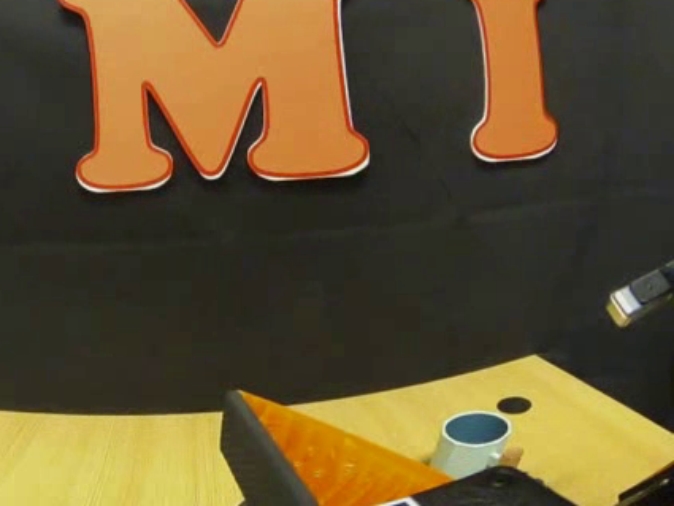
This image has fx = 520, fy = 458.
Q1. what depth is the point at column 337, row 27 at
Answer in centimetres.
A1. 59.3cm

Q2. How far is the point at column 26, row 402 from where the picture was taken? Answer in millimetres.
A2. 679mm

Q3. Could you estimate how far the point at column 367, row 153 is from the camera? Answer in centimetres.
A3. 65.7cm

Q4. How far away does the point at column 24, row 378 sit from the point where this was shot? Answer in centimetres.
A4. 66.2cm

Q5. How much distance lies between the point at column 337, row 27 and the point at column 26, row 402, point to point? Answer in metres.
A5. 0.782m

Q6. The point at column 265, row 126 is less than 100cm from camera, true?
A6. yep

